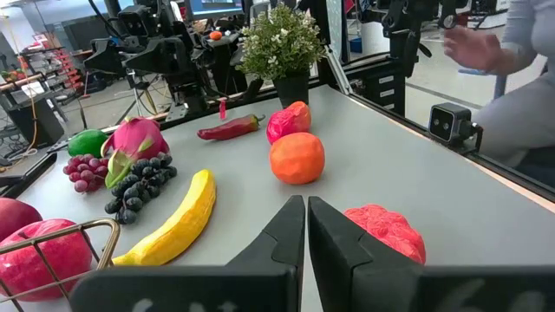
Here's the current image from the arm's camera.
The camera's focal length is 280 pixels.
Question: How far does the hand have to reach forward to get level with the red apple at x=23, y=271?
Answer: About 0.115 meters

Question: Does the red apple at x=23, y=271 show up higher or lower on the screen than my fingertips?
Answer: Lower

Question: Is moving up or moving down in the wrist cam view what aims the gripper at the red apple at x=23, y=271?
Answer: Down

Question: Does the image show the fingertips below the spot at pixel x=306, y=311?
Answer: No

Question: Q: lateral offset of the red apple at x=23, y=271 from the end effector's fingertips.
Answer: Left 0.254 meters

